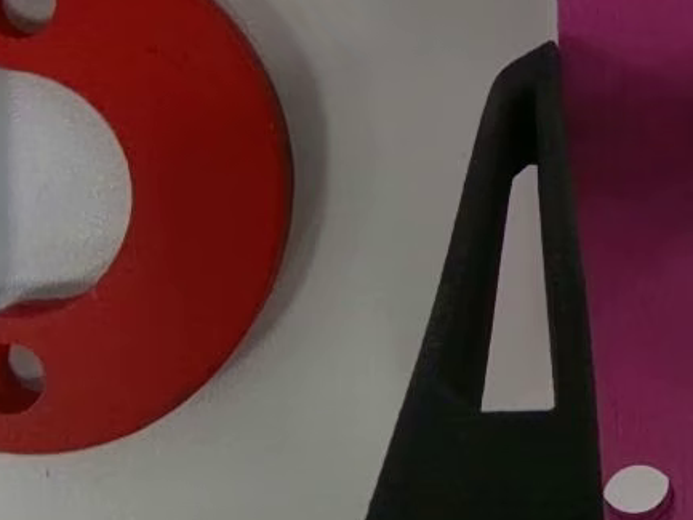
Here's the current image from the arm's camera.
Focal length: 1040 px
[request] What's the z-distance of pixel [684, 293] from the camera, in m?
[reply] 0.122
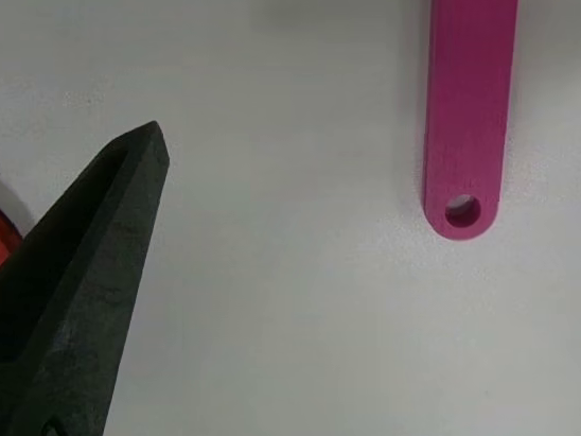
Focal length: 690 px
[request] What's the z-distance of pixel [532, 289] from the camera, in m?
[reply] 0.180
